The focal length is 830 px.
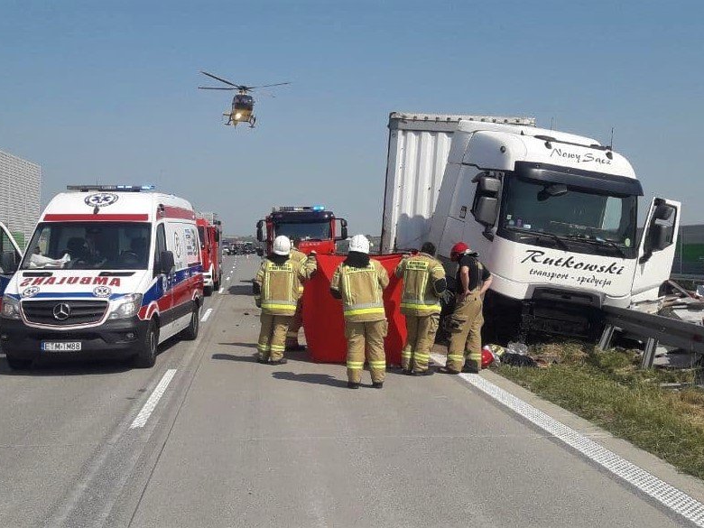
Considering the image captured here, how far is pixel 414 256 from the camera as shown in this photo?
11.2 m

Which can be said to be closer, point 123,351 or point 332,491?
point 332,491

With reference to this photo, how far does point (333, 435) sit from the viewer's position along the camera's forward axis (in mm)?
7611

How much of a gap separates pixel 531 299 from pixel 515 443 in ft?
16.7

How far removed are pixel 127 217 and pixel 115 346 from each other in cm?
226

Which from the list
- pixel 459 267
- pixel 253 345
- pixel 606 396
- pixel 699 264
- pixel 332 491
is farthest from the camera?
pixel 699 264

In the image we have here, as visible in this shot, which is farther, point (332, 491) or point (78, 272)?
point (78, 272)

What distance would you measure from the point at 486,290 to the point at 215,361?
4141 millimetres

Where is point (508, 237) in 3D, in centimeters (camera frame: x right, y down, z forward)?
(228, -38, 1202)

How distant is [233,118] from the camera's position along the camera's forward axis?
28759 mm

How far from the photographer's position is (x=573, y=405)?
906cm

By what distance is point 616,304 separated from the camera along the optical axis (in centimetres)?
1251

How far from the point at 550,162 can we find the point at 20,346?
7815mm

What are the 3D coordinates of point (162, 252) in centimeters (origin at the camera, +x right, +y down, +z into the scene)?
(-274, -17, 1219)

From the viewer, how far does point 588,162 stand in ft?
41.6

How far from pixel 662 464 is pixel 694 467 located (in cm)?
26

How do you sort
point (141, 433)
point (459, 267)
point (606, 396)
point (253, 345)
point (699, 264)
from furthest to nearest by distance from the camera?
1. point (699, 264)
2. point (253, 345)
3. point (459, 267)
4. point (606, 396)
5. point (141, 433)

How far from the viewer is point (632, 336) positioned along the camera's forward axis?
1246 cm

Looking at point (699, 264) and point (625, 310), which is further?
point (699, 264)

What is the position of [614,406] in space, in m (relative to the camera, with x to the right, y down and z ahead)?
(2.79, 1.52, 8.73)

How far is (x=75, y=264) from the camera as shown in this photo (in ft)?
38.3

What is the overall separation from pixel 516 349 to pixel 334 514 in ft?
23.9

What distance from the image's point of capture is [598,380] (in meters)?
10.6
